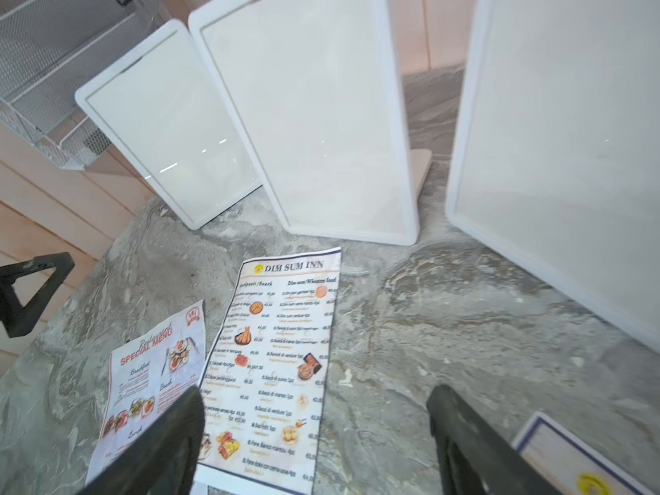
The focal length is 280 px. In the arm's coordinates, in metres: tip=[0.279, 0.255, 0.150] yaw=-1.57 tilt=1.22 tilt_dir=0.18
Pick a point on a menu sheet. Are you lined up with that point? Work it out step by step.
Menu sheet: pixel (156, 365)
Where the gripper would land if lowered straight down: (407, 452)
Offset right in the picture ~ -0.280 m
Offset up in the picture ~ 0.089 m
Picture right, in the arm's axes = (cos(yaw), sin(yaw)) = (cos(-1.57), sin(-1.57)) = (0.001, -1.000)
Picture up, in the arm's axes = (-sin(yaw), cos(yaw)) = (1.000, 0.001)
Move = offset right * picture right + offset up * picture up = -0.280 * (0.001, -1.000) + 0.089 * (1.000, 0.001) = (0.089, 0.280) m
Goal = tip + move = (0.279, 0.255) + (0.089, 0.280) = (0.368, 0.535) m
Distance to move = sqrt(0.089**2 + 0.280**2) = 0.294 m
Lined up (within 0.02 m)? 0.294 >= 0.02, so no
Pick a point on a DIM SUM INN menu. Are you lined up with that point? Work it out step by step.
DIM SUM INN menu: pixel (264, 380)
Where the gripper would land if lowered straight down: (407, 452)
Offset right in the picture ~ -0.123 m
Offset up in the picture ~ 0.055 m
Picture right, in the arm's axes = (cos(yaw), sin(yaw)) = (cos(-1.57), sin(-1.57)) = (0.001, -1.000)
Picture up, in the arm's axes = (-sin(yaw), cos(yaw)) = (1.000, 0.001)
Move = offset right * picture right + offset up * picture up = -0.123 * (0.001, -1.000) + 0.055 * (1.000, 0.001) = (0.055, 0.123) m
Goal = tip + move = (0.279, 0.255) + (0.055, 0.123) = (0.334, 0.378) m
Distance to move = sqrt(0.055**2 + 0.123**2) = 0.135 m
Lined up (within 0.02 m)? 0.135 >= 0.02, so no
